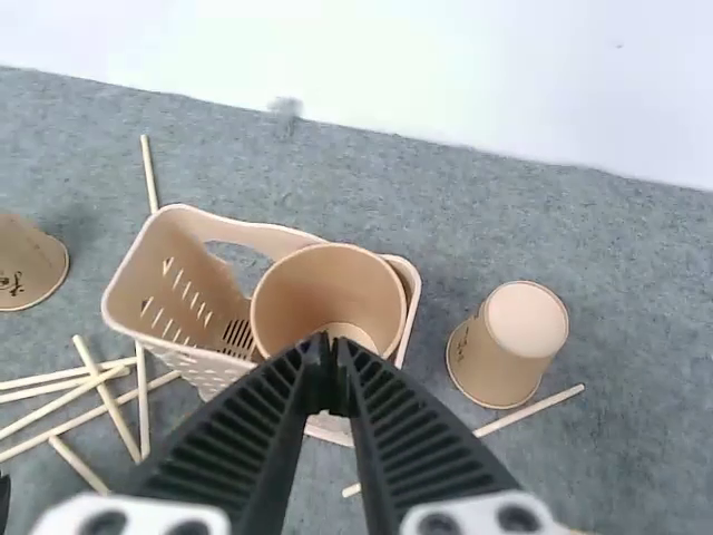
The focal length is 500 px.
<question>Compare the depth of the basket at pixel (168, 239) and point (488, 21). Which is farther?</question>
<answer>point (488, 21)</answer>
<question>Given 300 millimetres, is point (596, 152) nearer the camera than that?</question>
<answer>No</answer>
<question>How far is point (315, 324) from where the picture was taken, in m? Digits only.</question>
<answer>0.306</answer>
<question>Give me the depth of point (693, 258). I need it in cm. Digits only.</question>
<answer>43.6</answer>
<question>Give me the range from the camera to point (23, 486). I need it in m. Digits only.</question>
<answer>0.346</answer>
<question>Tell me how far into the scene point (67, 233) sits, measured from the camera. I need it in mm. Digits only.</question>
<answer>447</answer>
